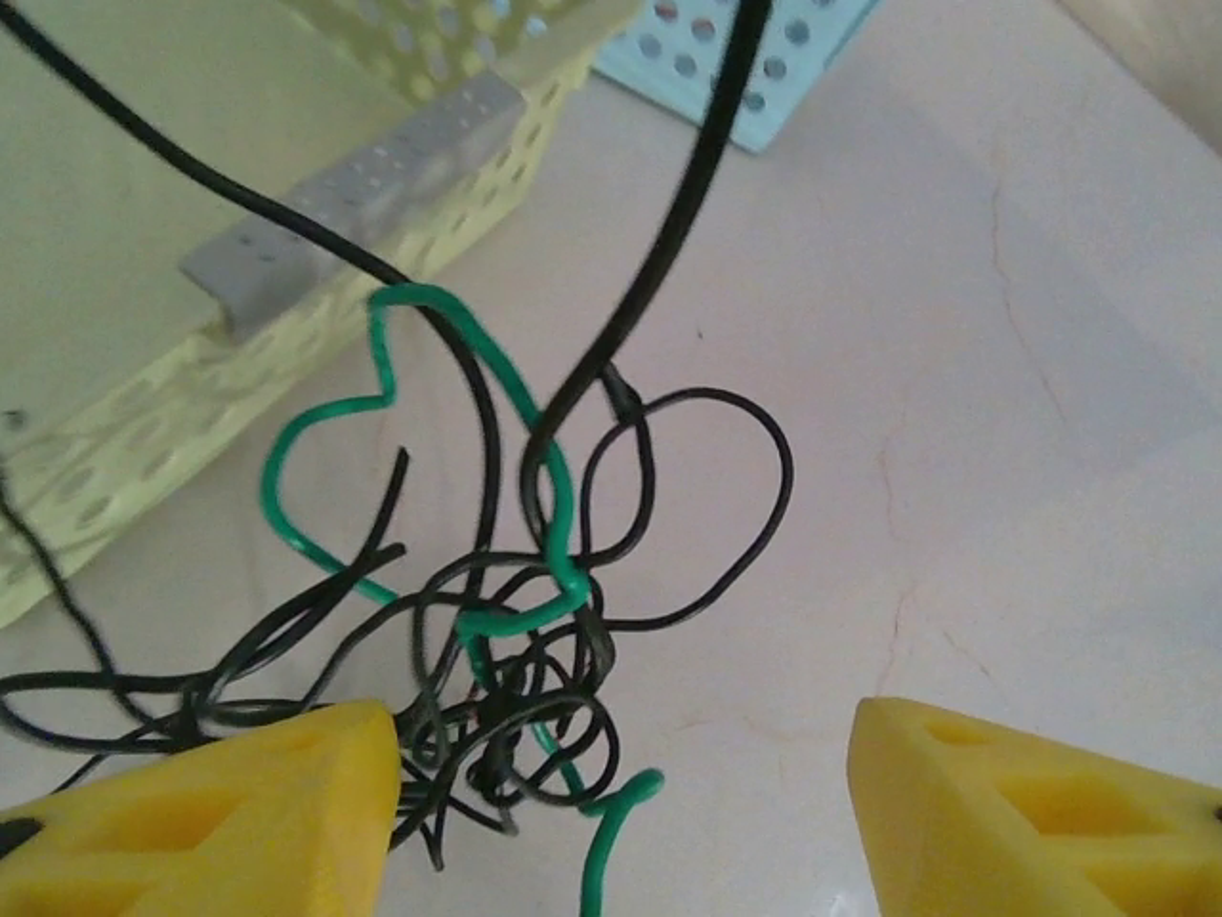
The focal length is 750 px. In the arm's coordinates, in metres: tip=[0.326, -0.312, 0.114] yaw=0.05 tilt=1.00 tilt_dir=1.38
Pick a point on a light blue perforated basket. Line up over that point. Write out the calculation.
Light blue perforated basket: at (669, 56)
Where the gripper would land: (486, 798)
Offset right in the image ≈ 0.043 m
Offset up in the image ≈ 0.252 m
Image right, in the arm's axes = (cos(yaw), sin(yaw)) = (cos(0.05), sin(0.05)) = (0.999, 0.050)
Image up, in the arm's axes = (-sin(yaw), cos(yaw)) = (-0.050, 0.999)
Move = offset right · image right + offset up · image up = 0.043 · (0.999, 0.050) + 0.252 · (-0.050, 0.999) = (0.030, 0.254) m
Target = tip + move = (0.326, -0.312) + (0.030, 0.254) = (0.356, -0.058) m
Length of the move = √(0.030² + 0.254²) = 0.256 m
Lined up to begin with (within 0.02 m)? 0.256 ≥ 0.02, so no
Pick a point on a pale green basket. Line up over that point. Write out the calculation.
Pale green basket: at (125, 377)
Where the gripper would land: (486, 798)
Offset right in the image ≈ -0.071 m
Offset up in the image ≈ 0.047 m
Image right, in the arm's axes = (cos(yaw), sin(yaw)) = (cos(0.05), sin(0.05)) = (0.999, 0.050)
Image up, in the arm's axes = (-sin(yaw), cos(yaw)) = (-0.050, 0.999)
Move = offset right · image right + offset up · image up = -0.071 · (0.999, 0.050) + 0.047 · (-0.050, 0.999) = (-0.073, 0.043) m
Target = tip + move = (0.326, -0.312) + (-0.073, 0.043) = (0.253, -0.269) m
Length of the move = √((-0.073)² + 0.043²) = 0.085 m
Lined up to begin with (within 0.02 m)? 0.085 ≥ 0.02, so no
